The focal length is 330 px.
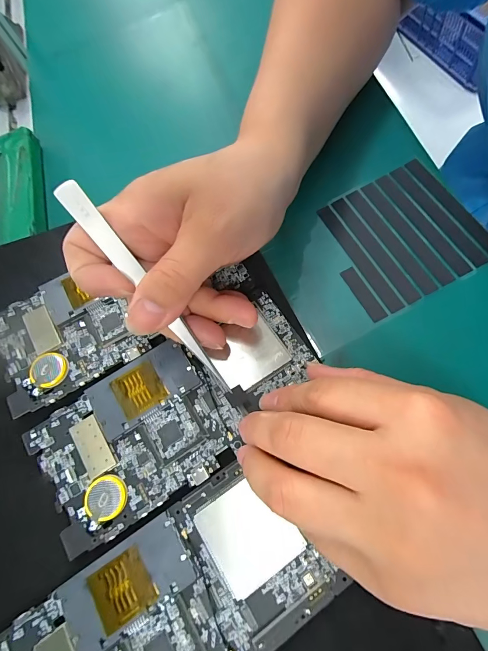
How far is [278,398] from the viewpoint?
17.1cm

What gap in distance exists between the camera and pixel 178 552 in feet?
0.516

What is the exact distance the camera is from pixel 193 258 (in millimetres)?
144

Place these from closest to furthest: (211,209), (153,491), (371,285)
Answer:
1. (211,209)
2. (153,491)
3. (371,285)

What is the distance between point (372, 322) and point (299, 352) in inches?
2.07

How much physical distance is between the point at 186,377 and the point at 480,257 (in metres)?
0.196

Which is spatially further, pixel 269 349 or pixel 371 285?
pixel 371 285

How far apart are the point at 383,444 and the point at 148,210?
132 mm

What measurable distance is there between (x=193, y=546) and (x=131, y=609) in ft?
0.114

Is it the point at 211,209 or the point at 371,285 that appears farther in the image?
the point at 371,285

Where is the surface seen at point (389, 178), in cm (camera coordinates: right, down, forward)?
(10.5, -10.7, 23.7)

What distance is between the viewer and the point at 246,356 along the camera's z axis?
19.4cm

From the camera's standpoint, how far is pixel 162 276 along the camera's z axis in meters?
0.144

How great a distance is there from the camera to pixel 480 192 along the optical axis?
0.892ft

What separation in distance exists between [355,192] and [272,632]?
0.257 meters

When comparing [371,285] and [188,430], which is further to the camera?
[371,285]

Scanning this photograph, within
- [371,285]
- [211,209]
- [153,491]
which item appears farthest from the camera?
[371,285]

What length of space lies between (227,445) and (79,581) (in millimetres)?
88

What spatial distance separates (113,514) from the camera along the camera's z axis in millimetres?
166

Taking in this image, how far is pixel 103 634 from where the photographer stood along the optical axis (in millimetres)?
146

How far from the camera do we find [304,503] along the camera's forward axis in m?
0.118

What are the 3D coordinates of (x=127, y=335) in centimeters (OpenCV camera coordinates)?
(-7.0, 0.6, 20.1)

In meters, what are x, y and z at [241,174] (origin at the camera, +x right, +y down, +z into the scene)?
(-0.001, -0.070, 0.153)
